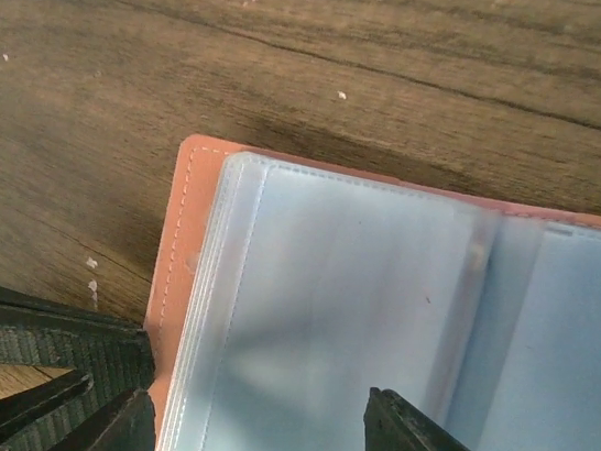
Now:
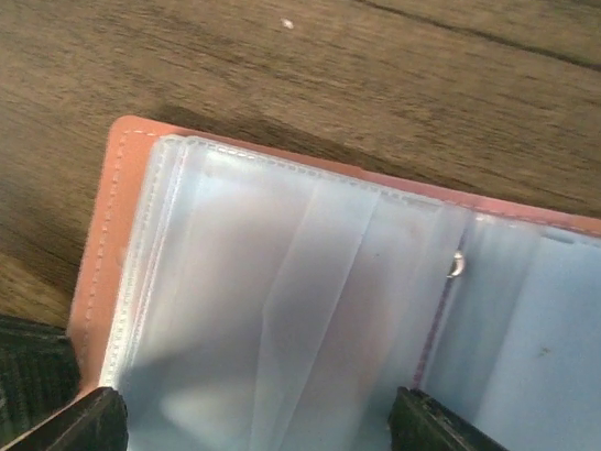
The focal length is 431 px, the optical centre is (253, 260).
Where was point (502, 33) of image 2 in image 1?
[522, 101]
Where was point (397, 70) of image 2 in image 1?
[434, 132]
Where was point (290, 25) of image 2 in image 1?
[344, 96]
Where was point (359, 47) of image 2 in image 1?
[402, 114]
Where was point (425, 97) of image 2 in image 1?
[458, 153]
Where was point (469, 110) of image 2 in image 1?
[495, 163]
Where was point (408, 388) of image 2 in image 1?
on the gripper
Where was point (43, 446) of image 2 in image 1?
on the gripper
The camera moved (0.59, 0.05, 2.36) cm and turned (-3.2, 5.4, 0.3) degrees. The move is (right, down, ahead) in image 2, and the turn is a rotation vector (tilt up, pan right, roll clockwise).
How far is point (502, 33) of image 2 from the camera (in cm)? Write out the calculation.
In image 1: (522, 101)
Lens distortion: small
Corrected for the turn = (522, 101) rotated by (3.2, -5.4, -0.3) degrees = (473, 81)
Disparity in y = 81 - 33 = 48 px
Pixels from centre = 81 - 260 = -179 px
Depth = (focal length * move down - pixels from centre * move ahead) / disparity = (431 * 0.05 - (-179) * 2.36) / 48 = (21.55 - (-422.44)) / 48 = 443.99 / 48 = 9.2 cm
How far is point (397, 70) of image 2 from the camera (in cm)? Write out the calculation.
In image 1: (434, 132)
Lens distortion: small
Corrected for the turn = (434, 132) rotated by (3.2, -5.4, -0.3) degrees = (390, 109)
Disparity in y = 109 - 70 = 39 px
Pixels from centre = 109 - 260 = -151 px
Depth = (focal length * move down - pixels from centre * move ahead) / disparity = (431 * 0.05 - (-151) * 2.36) / 39 = (21.55 - (-356.36)) / 39 = 377.91 / 39 = 9.7 cm
